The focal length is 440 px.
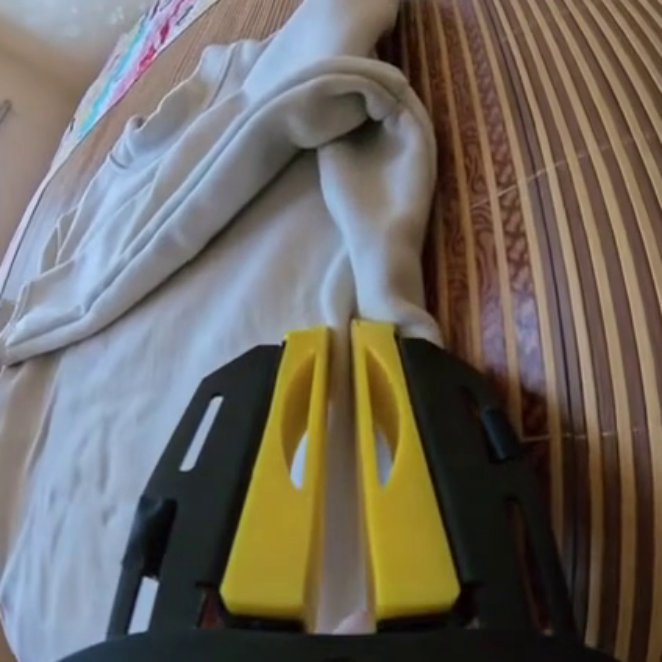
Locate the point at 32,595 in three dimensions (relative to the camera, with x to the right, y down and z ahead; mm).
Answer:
(-223, 193, 245)

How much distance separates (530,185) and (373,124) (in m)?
0.08

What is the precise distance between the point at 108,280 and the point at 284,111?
18.1 cm

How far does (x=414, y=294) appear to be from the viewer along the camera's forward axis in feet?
0.47

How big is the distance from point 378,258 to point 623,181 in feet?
0.28

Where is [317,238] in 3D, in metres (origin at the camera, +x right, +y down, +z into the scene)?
(-0.006, -0.041, 0.191)

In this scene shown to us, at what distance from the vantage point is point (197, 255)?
252 mm

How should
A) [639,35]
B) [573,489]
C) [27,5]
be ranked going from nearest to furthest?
[573,489], [639,35], [27,5]

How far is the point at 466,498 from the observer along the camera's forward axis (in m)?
0.07

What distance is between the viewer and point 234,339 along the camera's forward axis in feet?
0.67

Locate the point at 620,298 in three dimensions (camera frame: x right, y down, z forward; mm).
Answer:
(82, -10, 108)

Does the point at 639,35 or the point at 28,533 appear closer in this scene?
the point at 639,35

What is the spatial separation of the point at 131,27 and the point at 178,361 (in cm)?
177.2

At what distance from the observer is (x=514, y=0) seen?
0.592ft

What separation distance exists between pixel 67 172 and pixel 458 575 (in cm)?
104.5

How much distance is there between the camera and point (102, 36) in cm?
139.8

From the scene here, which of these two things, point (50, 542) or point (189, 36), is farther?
point (189, 36)

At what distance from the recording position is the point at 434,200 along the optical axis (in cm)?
16.7

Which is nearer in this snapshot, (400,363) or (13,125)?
(400,363)

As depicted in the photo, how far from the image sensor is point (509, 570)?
0.06m

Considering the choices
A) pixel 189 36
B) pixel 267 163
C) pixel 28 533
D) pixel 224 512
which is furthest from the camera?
pixel 189 36

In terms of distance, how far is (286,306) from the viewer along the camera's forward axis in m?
0.19

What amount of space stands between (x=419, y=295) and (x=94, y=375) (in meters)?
0.25
